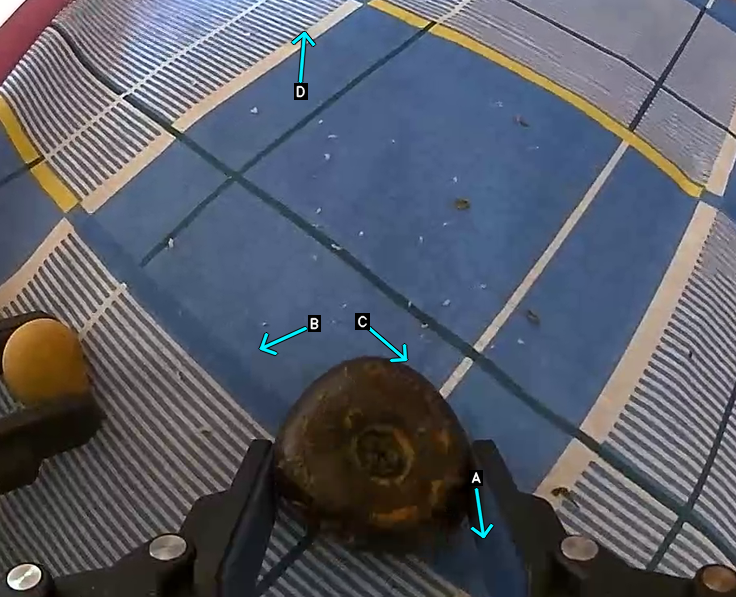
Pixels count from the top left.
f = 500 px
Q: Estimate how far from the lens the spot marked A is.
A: approximately 0.091 meters
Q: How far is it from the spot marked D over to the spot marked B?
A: approximately 0.140 meters
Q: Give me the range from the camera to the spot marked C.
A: approximately 0.131 meters
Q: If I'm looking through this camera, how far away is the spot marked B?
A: approximately 0.132 meters
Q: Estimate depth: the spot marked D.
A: approximately 0.190 meters
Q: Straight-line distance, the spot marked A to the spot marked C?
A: approximately 0.053 meters
